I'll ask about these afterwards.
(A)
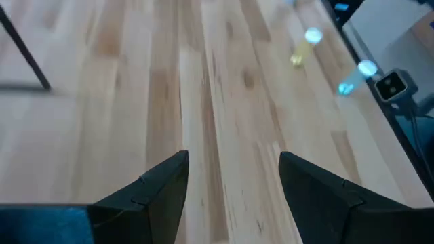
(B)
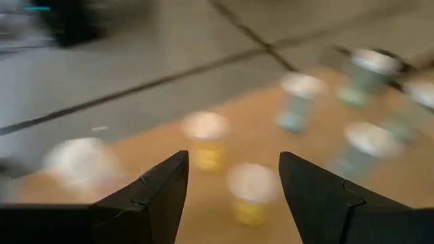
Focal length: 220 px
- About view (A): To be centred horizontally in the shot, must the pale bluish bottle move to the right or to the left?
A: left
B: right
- A: left
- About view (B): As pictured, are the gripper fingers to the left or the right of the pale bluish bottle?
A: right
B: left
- B: left
